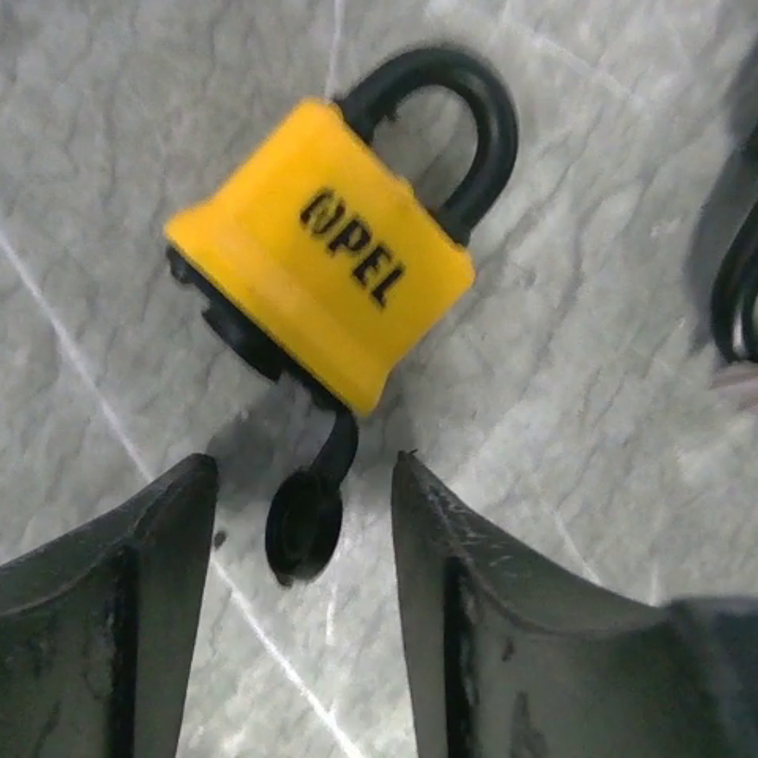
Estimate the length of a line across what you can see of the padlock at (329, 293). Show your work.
Actual span ≈ 4.7 cm
Opposite edges: (178, 215), (418, 339)
Span in pixels = √((418 - 178)² + (339 - 215)²) = 270 px
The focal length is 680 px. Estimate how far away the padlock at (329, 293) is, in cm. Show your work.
Distance from the camera = focal length × actual span / span in pixels = 680 × 4.7 / 270 = 11.8 cm
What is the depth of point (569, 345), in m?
0.151
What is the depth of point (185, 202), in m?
0.136
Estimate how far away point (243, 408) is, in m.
0.150
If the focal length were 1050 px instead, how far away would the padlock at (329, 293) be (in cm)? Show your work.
Distance from the camera = focal length × actual span / span in pixels = 1050 × 4.7 / 270 = 18.3 cm
